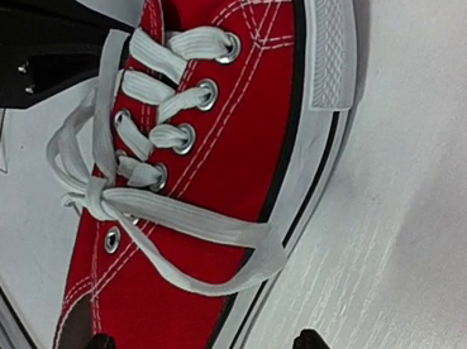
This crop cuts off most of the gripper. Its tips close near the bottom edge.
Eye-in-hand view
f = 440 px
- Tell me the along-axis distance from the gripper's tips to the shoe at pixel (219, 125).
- 5.8 centimeters
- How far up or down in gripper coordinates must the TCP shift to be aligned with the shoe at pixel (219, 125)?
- 3.0 centimeters up
